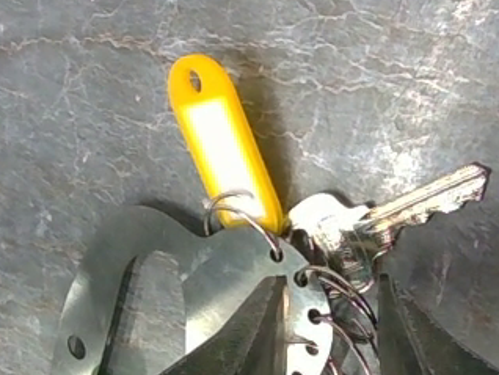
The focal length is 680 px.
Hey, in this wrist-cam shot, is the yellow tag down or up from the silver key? Up.
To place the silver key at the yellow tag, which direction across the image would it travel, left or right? Left.
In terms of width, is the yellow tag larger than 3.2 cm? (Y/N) N.
